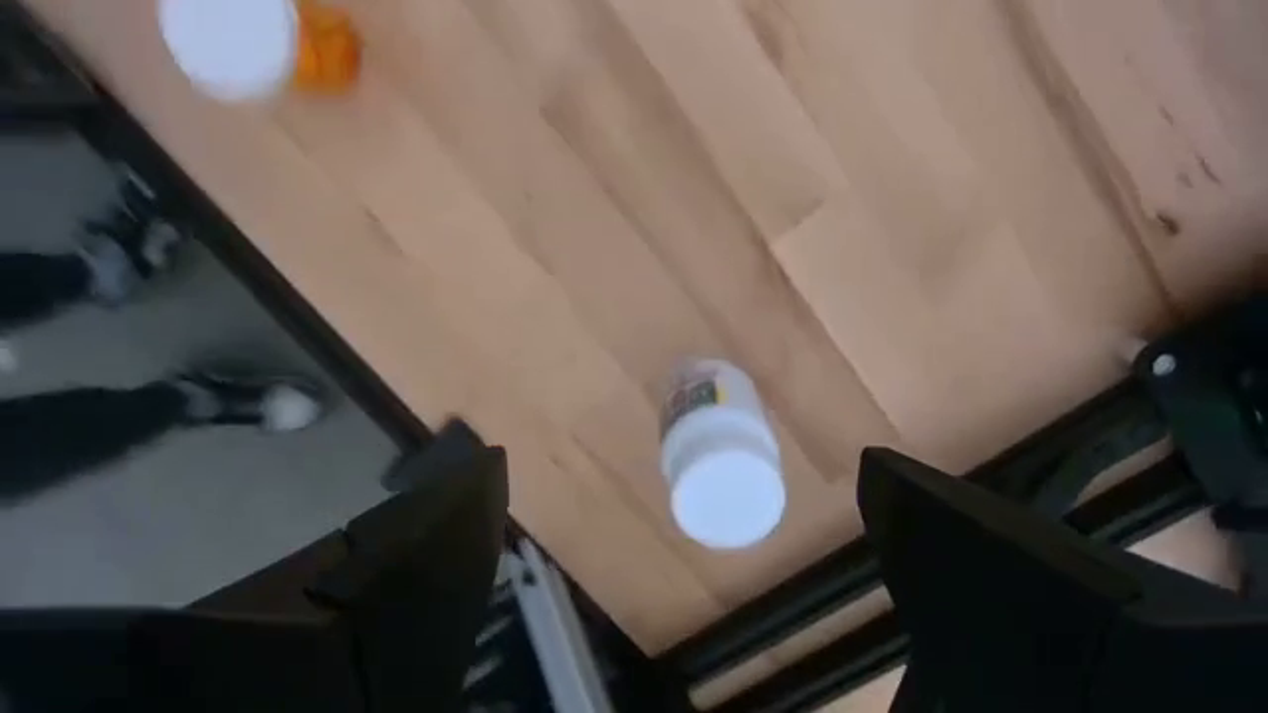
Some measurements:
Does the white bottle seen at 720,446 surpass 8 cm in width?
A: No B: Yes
A
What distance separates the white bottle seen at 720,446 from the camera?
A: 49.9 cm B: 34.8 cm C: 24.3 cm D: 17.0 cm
C
